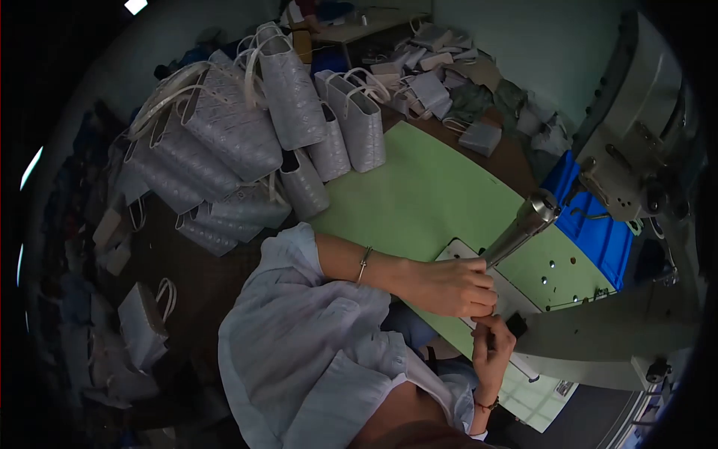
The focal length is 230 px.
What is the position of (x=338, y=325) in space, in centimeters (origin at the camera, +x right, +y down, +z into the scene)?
(-3.1, 12.0, 25.2)

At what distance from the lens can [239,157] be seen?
414 mm

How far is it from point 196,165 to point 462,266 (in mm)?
529

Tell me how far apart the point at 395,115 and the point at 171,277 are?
5.902 feet

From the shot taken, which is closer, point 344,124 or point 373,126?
point 373,126

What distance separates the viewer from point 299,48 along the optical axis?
1.658 meters

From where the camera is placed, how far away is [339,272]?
0.323 m

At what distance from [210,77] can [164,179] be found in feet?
0.838

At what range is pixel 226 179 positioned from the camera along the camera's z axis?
48.0 centimetres

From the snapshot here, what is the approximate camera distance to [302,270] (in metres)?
0.307

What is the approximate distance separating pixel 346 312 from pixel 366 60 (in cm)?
257.9

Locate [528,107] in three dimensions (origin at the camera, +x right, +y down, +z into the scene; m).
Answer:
(1.575, -1.122, 1.590)

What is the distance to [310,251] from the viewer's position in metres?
0.340

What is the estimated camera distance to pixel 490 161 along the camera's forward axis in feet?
4.813

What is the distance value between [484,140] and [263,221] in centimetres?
164.6

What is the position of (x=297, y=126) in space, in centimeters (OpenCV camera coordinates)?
(-14.9, -21.5, 46.3)

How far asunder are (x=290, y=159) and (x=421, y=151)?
1.613 feet

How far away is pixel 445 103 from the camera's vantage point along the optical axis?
1745mm

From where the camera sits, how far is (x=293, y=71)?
0.327 metres

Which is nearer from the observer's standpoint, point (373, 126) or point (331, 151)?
point (373, 126)
